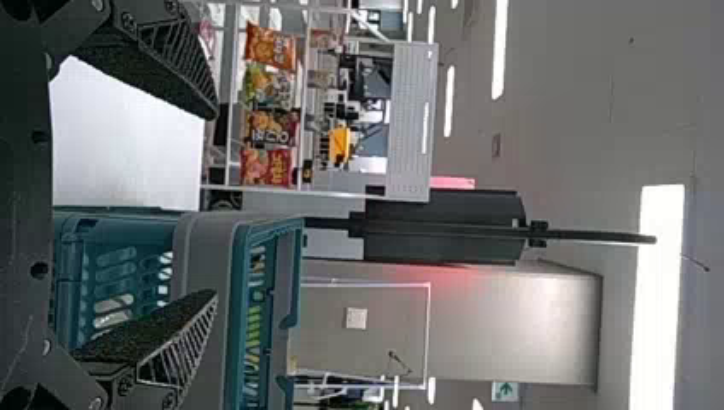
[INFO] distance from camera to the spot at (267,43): 1.53 m.
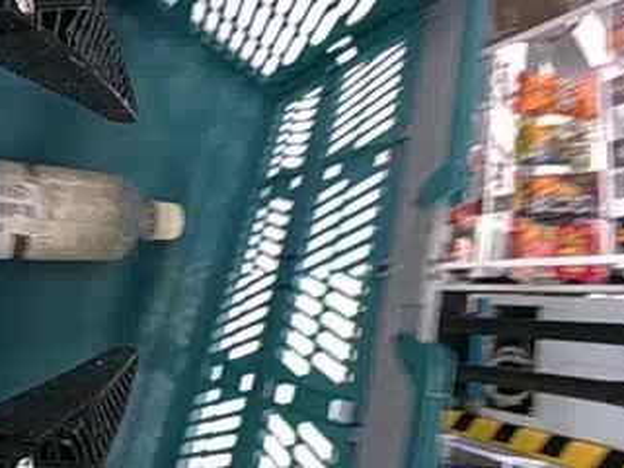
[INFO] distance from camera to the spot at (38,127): 0.32 m.
